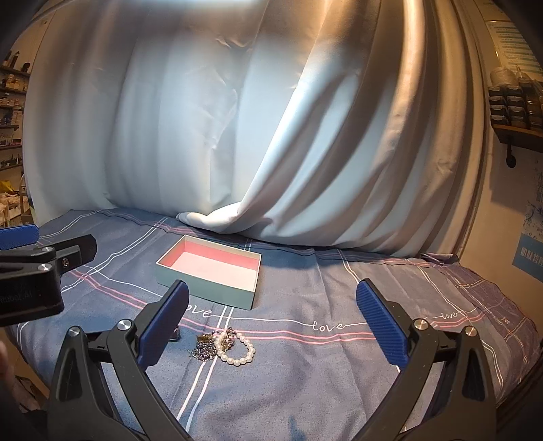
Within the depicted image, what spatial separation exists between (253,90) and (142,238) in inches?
19.88

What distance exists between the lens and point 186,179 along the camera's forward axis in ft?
1.969

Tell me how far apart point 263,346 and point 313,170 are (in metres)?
0.383

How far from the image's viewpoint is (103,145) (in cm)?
50.7

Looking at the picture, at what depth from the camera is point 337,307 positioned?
1.334 feet

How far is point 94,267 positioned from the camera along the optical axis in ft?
1.103

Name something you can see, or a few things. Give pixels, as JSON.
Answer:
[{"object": "tangled metal chain", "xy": [204, 346]}, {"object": "pearl bracelet", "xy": [239, 349]}, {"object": "wall rack", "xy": [518, 135]}]

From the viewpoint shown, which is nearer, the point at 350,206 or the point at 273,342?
the point at 273,342

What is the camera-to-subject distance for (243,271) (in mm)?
494

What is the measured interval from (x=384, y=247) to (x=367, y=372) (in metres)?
0.536

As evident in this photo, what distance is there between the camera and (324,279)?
0.499 meters

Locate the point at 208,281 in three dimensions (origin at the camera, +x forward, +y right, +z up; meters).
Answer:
(0.357, -0.112, -0.111)

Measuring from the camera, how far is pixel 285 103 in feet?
1.494

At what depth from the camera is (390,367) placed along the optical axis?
0.238 meters

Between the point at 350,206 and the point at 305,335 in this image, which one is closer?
the point at 305,335

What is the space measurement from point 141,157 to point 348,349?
2.358ft

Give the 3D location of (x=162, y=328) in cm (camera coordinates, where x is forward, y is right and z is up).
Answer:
(7.6, -4.9, -4.9)

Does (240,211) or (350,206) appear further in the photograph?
(350,206)
